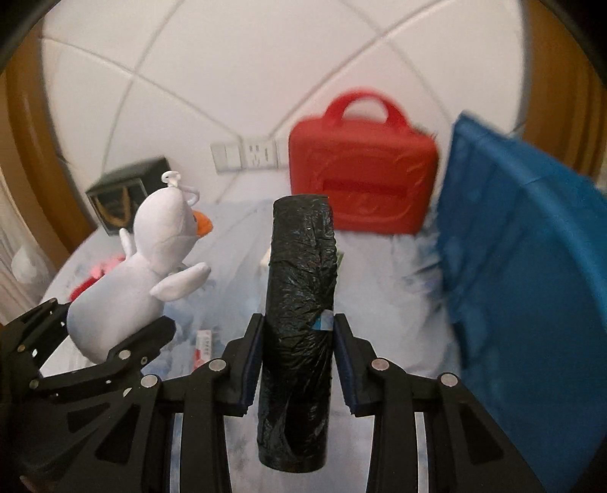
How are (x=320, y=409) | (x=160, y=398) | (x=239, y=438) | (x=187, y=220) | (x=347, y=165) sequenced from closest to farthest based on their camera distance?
(x=160, y=398)
(x=320, y=409)
(x=187, y=220)
(x=239, y=438)
(x=347, y=165)

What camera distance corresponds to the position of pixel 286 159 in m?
0.587

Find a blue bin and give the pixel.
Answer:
[524, 243]

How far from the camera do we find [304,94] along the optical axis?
46.8cm

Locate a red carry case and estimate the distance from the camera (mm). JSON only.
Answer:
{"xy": [360, 182], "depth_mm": 429}

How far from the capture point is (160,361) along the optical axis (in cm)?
33.6

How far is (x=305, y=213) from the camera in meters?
0.134

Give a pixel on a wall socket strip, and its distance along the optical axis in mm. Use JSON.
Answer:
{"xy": [247, 154], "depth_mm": 579}

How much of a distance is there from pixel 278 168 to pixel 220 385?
612 millimetres

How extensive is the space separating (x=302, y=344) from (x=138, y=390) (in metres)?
0.073

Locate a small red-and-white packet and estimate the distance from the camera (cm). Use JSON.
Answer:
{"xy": [203, 347], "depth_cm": 36.7}

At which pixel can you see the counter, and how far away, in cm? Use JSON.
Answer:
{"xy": [387, 303], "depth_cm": 38.2}

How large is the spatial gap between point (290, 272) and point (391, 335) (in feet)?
0.971

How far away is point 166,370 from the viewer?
12.85 inches

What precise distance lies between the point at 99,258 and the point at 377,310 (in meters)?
0.768

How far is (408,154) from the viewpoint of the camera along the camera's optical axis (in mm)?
353

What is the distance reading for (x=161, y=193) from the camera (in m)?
0.179

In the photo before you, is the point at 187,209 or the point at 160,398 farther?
the point at 187,209

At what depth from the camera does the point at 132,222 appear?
0.594 m

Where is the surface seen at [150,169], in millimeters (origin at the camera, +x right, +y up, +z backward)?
(-424, 251, -531)

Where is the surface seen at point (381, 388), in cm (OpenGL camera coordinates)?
(2.8, -4.5, -6.7)

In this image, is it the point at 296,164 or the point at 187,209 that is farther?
the point at 296,164
